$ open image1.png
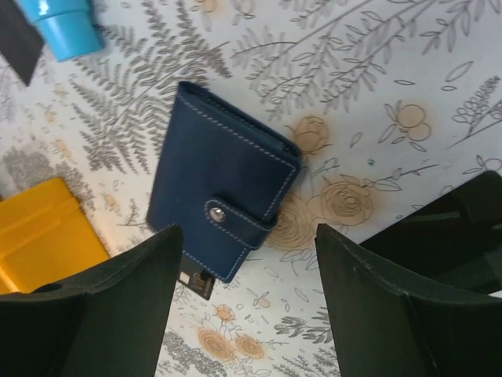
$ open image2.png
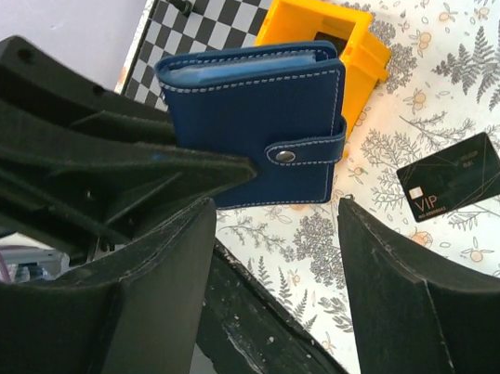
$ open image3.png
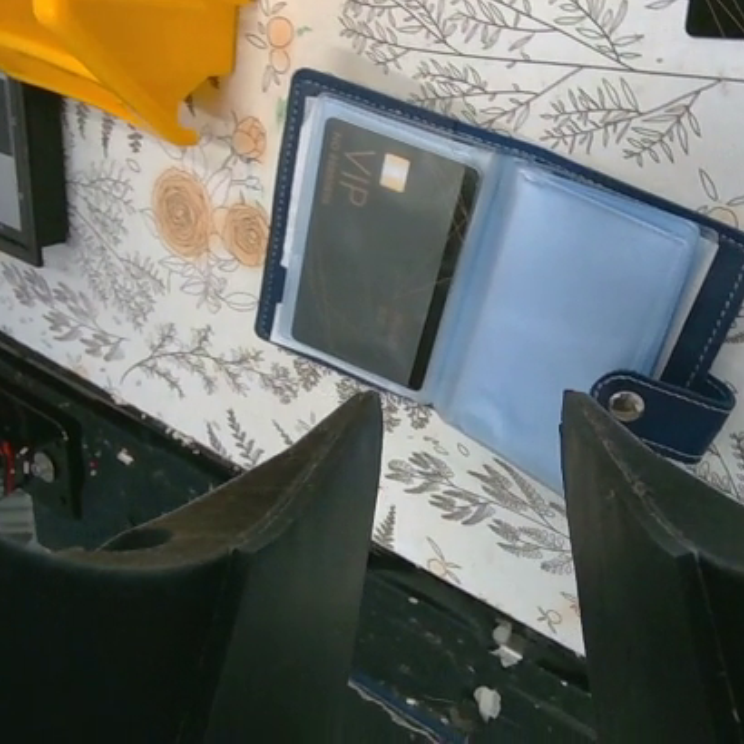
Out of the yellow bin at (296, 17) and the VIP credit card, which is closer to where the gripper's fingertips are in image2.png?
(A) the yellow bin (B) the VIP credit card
B

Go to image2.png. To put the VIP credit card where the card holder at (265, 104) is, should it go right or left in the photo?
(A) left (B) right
A

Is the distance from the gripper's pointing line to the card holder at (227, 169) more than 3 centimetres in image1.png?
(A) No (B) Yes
A

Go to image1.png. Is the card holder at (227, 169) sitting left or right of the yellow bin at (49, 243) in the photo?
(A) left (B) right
B

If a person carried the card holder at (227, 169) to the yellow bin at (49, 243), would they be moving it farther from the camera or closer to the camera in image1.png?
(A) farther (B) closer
A

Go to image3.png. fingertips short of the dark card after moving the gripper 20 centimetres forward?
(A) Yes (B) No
B

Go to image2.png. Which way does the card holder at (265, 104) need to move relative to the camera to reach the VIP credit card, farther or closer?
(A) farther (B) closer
A

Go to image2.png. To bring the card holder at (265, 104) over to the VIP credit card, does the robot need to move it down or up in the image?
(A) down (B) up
A

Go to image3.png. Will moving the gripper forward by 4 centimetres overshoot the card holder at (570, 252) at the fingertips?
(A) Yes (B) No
B

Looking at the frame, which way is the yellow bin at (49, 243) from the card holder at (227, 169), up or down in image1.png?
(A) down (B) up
A

